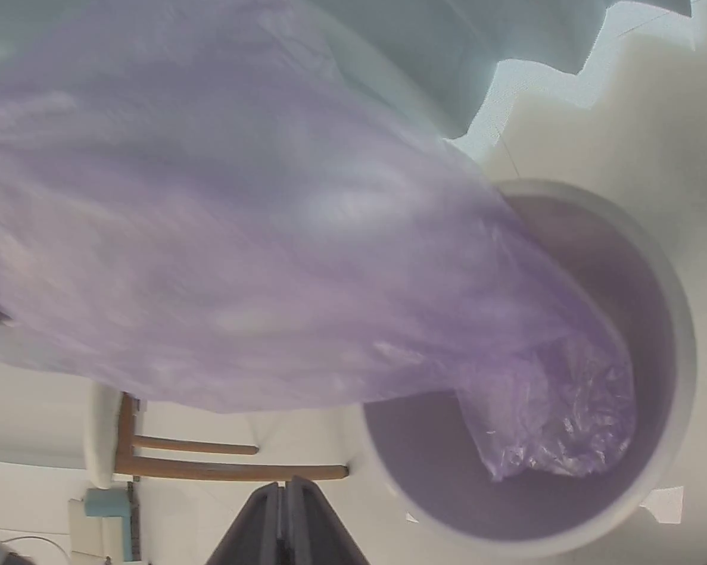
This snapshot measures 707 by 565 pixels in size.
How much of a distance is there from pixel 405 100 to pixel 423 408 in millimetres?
386

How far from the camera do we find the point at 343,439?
51.2 centimetres

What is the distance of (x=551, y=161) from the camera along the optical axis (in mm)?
378

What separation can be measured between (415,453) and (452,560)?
26.6cm

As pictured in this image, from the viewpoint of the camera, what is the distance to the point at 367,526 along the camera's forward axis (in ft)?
1.378

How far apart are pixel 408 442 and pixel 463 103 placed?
0.436 m

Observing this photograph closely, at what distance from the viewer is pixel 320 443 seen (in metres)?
0.552

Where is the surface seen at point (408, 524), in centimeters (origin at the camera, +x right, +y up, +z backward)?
(9.9, -35.2, -37.9)

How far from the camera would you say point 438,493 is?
19.1 centimetres

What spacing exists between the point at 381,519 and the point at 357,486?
0.237ft

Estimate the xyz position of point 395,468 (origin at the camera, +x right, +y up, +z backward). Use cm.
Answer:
(3.4, -13.0, -19.7)

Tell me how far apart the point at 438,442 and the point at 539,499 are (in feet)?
0.311

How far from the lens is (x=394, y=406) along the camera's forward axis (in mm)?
241

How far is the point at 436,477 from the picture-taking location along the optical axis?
207mm

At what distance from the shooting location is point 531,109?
411 mm

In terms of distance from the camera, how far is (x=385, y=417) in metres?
0.229

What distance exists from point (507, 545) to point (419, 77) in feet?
1.501

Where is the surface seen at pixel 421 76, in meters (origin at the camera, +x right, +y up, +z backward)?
(0.094, 0.258, -0.360)
